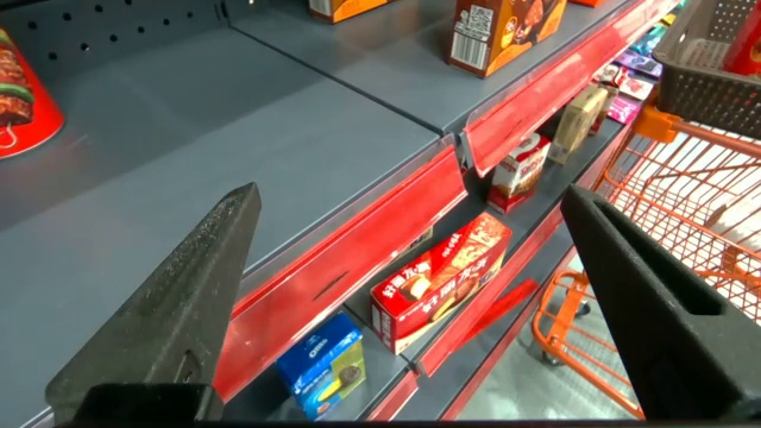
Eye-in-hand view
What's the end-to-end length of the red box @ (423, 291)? 256 mm
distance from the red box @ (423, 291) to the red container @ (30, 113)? 446 mm
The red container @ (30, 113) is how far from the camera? 254 mm
